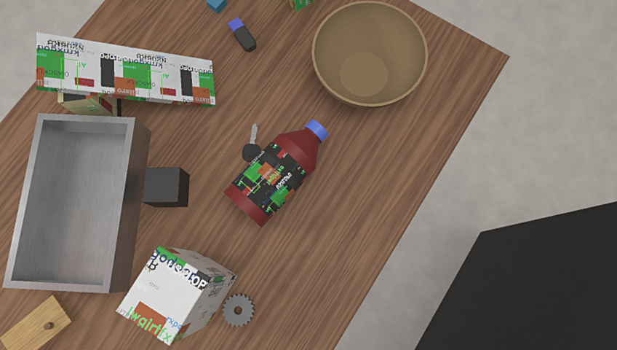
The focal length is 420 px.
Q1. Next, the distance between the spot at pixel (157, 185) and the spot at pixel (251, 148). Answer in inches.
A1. about 5 inches

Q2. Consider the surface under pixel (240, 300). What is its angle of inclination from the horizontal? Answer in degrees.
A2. about 1 deg

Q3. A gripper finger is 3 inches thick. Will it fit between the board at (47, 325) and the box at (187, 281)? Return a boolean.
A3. true

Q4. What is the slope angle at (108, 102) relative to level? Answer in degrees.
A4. about 90 deg

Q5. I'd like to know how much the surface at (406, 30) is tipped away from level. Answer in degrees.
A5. about 70 deg

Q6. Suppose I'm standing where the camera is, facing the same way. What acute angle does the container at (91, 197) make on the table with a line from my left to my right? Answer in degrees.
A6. about 87 deg

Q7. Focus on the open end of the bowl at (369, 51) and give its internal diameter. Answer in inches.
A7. about 6 inches

